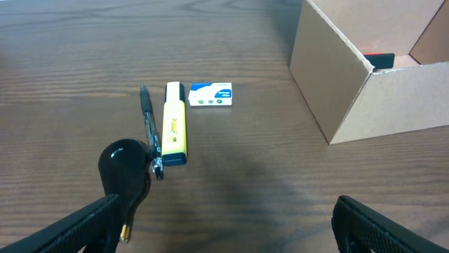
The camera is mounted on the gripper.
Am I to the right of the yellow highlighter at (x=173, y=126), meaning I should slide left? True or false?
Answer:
true
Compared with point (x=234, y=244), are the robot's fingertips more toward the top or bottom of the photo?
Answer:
The robot's fingertips are nearer the top of the photo than point (x=234, y=244).
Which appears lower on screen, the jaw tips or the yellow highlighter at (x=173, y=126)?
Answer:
In the picture, the jaw tips appear lower than the yellow highlighter at (x=173, y=126).
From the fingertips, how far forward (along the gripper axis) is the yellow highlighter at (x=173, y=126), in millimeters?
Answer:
153 millimeters ahead.
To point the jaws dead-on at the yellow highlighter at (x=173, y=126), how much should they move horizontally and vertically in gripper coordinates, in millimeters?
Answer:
The gripper should go 57 millimeters left and 37 millimeters down.
